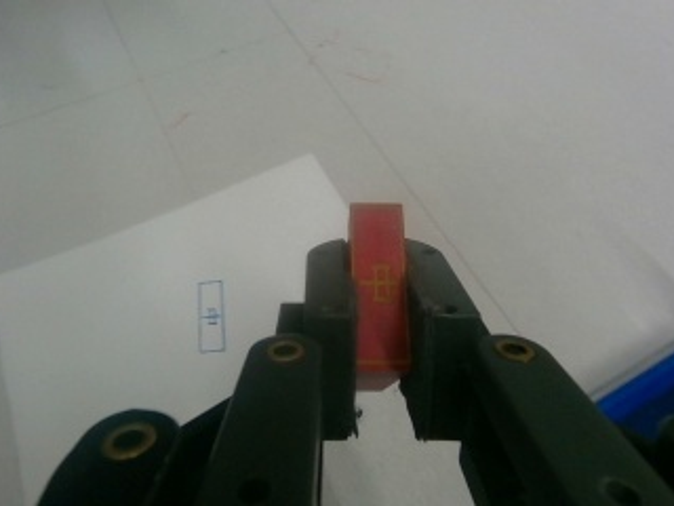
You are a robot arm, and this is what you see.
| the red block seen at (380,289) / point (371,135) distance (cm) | 15.7 |
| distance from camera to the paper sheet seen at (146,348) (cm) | 17.4 |
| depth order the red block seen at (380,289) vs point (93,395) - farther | point (93,395) |
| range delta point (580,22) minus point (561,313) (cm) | 9.5 |
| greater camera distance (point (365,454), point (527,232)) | point (527,232) |
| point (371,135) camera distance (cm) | 23.3 |
